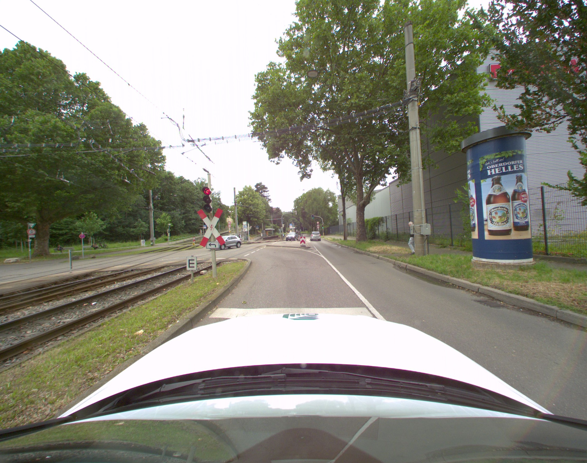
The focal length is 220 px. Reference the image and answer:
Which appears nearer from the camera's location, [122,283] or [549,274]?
[549,274]

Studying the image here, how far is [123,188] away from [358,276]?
29.2 meters

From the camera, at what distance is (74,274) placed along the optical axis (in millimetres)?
11264

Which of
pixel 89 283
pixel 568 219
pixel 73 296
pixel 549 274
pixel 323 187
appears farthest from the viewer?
pixel 323 187

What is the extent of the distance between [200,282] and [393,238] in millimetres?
20245

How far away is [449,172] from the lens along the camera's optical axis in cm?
1731

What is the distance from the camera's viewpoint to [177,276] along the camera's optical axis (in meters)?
9.38

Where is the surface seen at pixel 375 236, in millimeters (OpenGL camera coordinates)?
(9624, -755, -27011)

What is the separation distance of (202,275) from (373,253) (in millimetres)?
10028

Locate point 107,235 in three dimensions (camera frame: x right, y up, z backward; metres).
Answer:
(-42.33, -1.27, -48.93)

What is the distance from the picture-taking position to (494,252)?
657 cm

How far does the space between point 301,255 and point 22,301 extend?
11646 millimetres

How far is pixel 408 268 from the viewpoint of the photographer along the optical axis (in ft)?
29.6

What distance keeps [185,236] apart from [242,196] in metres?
19.2

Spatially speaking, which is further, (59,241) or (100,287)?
(59,241)

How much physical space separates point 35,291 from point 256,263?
25.5 ft

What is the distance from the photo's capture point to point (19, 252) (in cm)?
3220

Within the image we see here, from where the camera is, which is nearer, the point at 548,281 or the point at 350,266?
the point at 548,281

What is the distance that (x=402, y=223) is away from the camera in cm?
1960

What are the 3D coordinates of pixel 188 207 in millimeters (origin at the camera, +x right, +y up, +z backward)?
(-32139, 6760, -65012)

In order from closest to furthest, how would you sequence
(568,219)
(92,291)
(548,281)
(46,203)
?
(548,281)
(92,291)
(568,219)
(46,203)

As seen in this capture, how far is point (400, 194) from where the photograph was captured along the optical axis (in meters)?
25.8

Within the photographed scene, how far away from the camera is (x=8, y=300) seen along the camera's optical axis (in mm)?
6797
